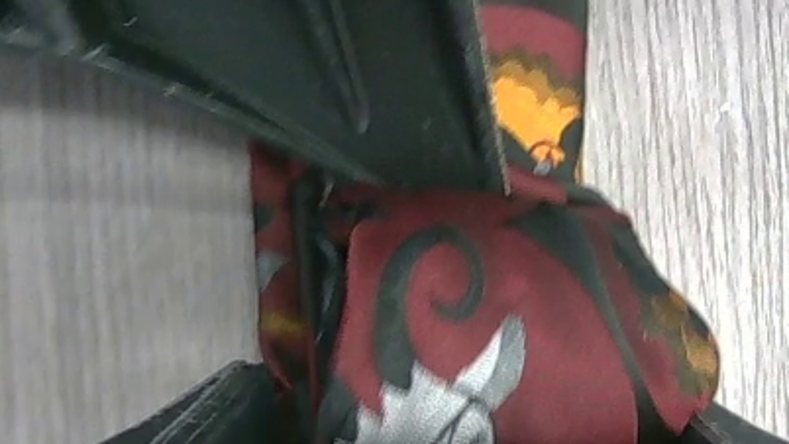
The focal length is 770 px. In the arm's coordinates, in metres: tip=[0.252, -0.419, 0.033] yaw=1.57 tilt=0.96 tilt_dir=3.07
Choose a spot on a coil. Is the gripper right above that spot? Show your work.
Coil: at (468, 366)
Going straight down, the gripper lands at: (451, 385)
Error right in the image ≈ -0.001 m
Error up in the image ≈ 0.004 m
Image right, in the arm's axes = (cos(yaw), sin(yaw)) = (cos(1.57), sin(1.57)) = (0.001, 1.000)
Image up, in the arm's axes = (-sin(yaw), cos(yaw)) = (-1.000, 0.001)
Move = error right * image right + error up * image up = -0.001 * (0.001, 1.000) + 0.004 * (-1.000, 0.001) = (-0.004, -0.001) m
Target = tip + move = (0.252, -0.419) + (-0.004, -0.001) = (0.248, -0.420) m
Distance to move = sqrt((-0.004)^2 + (-0.001)^2) = 0.004 m
Lined up (within 0.02 m)? 0.004 < 0.02, so yes
